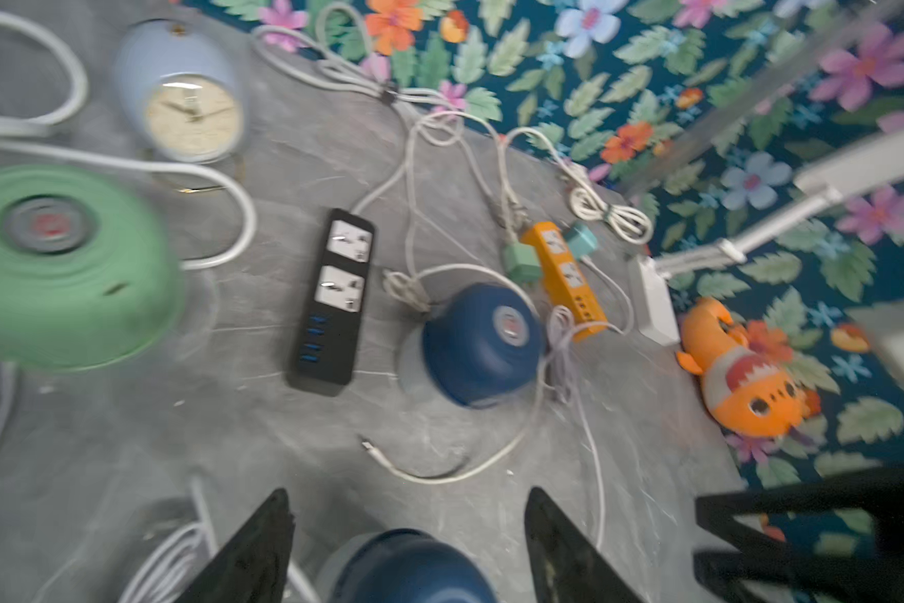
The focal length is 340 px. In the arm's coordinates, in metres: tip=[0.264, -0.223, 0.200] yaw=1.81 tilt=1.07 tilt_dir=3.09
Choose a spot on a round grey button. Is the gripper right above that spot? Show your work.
Round grey button: at (46, 223)
Spot straight below the gripper: (289, 518)
Offset right in the image ≈ -0.137 m
Offset up in the image ≈ 0.098 m
Image right, in the arm's axes = (cos(yaw), sin(yaw)) = (cos(1.81), sin(1.81)) = (-0.237, 0.972)
Image up, in the arm's axes = (-sin(yaw), cos(yaw)) = (-0.972, -0.237)
Move = offset right * image right + offset up * image up = -0.137 * (-0.237, 0.972) + 0.098 * (-0.972, -0.237) = (-0.063, -0.156) m
Goal = tip + move = (0.264, -0.223) + (-0.063, -0.156) = (0.201, -0.379) m
Length of the move = sqrt((-0.063)^2 + (-0.156)^2) = 0.168 m
Lined up (within 0.02 m)? 0.168 >= 0.02, so no
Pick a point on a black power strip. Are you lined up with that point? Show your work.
Black power strip: at (326, 341)
Spot straight below the gripper: (289, 518)
Offset right in the image ≈ 0.003 m
Offset up in the image ≈ 0.112 m
Image right, in the arm's axes = (cos(yaw), sin(yaw)) = (cos(1.81), sin(1.81)) = (-0.237, 0.972)
Image up, in the arm's axes = (-sin(yaw), cos(yaw)) = (-0.972, -0.237)
Move = offset right * image right + offset up * image up = 0.003 * (-0.237, 0.972) + 0.112 * (-0.972, -0.237) = (-0.110, -0.024) m
Goal = tip + move = (0.264, -0.223) + (-0.110, -0.024) = (0.154, -0.247) m
Length of the move = sqrt((-0.110)^2 + (-0.024)^2) = 0.113 m
Lined up (within 0.02 m)? 0.113 >= 0.02, so no
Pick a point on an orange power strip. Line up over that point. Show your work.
Orange power strip: at (566, 285)
Spot straight below the gripper: (289, 518)
Offset right in the image ≈ 0.301 m
Offset up in the image ≈ 0.249 m
Image right, in the arm's axes = (cos(yaw), sin(yaw)) = (cos(1.81), sin(1.81)) = (-0.237, 0.972)
Image up, in the arm's axes = (-sin(yaw), cos(yaw)) = (-0.972, -0.237)
Move = offset right * image right + offset up * image up = 0.301 * (-0.237, 0.972) + 0.249 * (-0.972, -0.237) = (-0.313, 0.234) m
Goal = tip + move = (0.264, -0.223) + (-0.313, 0.234) = (-0.049, 0.011) m
Length of the move = sqrt((-0.313)^2 + 0.234^2) = 0.391 m
Lined up already (within 0.02 m)? 0.391 >= 0.02, so no
